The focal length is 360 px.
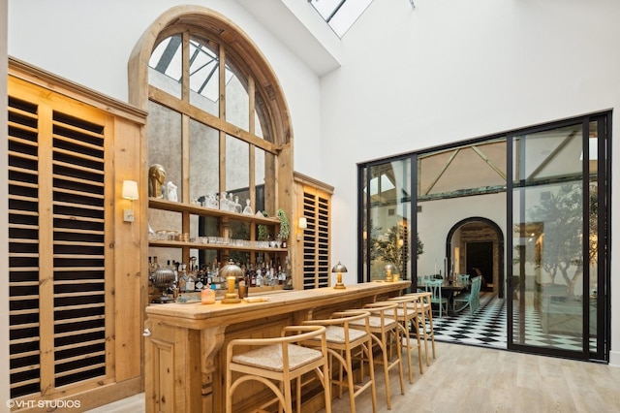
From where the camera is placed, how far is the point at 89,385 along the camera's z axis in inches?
118

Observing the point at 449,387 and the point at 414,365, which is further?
the point at 414,365

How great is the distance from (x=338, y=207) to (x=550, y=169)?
3.29m

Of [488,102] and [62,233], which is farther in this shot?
[488,102]

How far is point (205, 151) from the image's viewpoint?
15.2 ft

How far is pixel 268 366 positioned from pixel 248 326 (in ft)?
1.96

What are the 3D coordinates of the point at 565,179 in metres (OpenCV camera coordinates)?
(3.20, -0.33, 4.45)

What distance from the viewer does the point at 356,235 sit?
6.33m

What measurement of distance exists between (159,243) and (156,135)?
124cm

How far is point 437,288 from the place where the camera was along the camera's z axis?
739cm

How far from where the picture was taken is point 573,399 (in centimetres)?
310

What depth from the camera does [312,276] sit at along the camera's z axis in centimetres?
606

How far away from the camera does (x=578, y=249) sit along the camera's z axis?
4316 mm

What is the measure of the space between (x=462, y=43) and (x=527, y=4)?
2.88ft

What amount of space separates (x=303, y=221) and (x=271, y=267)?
2.88ft

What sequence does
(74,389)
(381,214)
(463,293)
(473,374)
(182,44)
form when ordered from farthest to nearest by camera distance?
(463,293)
(381,214)
(182,44)
(473,374)
(74,389)

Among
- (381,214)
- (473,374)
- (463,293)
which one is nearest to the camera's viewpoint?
(473,374)

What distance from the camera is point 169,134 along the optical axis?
416 centimetres

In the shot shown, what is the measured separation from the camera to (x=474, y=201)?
1138 cm

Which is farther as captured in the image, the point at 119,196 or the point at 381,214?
the point at 381,214

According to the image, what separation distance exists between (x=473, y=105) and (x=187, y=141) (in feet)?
13.1

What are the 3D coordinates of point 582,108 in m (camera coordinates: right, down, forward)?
(3.31, -1.19, 4.31)

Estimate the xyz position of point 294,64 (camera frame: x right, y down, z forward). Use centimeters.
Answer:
(-27, -252, 632)
